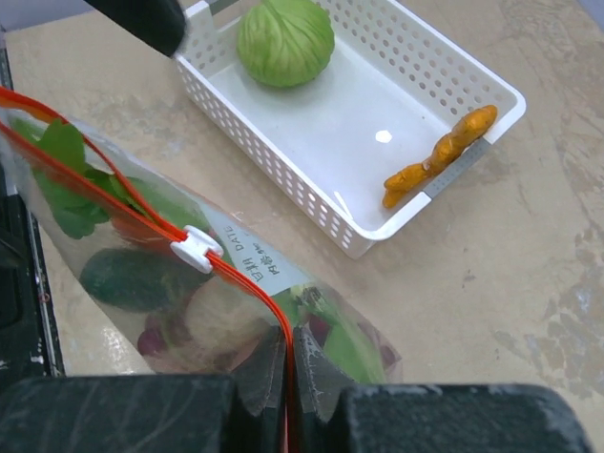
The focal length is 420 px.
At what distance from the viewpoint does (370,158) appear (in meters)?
0.44

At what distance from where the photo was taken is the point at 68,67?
0.48 m

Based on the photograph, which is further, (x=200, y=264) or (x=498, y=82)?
(x=498, y=82)

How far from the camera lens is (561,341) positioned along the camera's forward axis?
0.37 meters

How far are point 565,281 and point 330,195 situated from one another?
240 mm

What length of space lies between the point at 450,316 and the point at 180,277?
0.976 feet

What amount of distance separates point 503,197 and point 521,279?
8.8 cm

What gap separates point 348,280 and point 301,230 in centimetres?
6.8

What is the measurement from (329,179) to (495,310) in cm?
20.2

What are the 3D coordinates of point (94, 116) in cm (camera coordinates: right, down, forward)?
(-22.9, -12.1, 45.4)

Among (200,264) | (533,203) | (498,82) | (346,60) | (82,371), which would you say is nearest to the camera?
(200,264)

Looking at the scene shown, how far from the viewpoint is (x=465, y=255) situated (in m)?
0.40

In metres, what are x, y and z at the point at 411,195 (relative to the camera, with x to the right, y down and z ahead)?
(0.106, -0.030, 0.404)

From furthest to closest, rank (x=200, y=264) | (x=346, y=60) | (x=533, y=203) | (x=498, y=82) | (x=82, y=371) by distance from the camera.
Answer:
(x=346, y=60) > (x=533, y=203) > (x=498, y=82) > (x=82, y=371) > (x=200, y=264)

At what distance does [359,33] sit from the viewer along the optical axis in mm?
476

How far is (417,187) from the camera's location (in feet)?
1.33

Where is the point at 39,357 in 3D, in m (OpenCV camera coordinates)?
(-0.227, 0.113, 0.351)

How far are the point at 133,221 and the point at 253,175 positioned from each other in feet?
0.94

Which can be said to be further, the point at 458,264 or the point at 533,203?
the point at 533,203

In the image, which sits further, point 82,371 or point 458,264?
point 458,264

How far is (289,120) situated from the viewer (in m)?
0.45

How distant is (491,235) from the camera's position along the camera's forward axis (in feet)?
1.35

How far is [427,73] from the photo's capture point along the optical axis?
0.44 m
